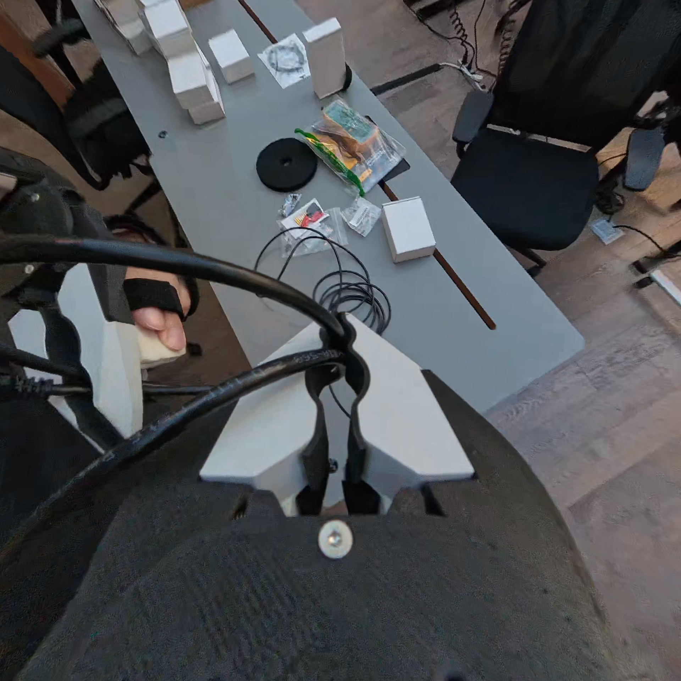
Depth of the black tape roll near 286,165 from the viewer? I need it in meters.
Roughly 0.895 metres.
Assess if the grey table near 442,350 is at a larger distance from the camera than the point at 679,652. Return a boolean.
false
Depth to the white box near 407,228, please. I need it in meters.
Its depth is about 0.761 metres.
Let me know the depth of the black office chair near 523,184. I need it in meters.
Somewhere near 1.097 metres.
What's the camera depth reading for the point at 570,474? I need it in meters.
Roughly 1.301 metres.
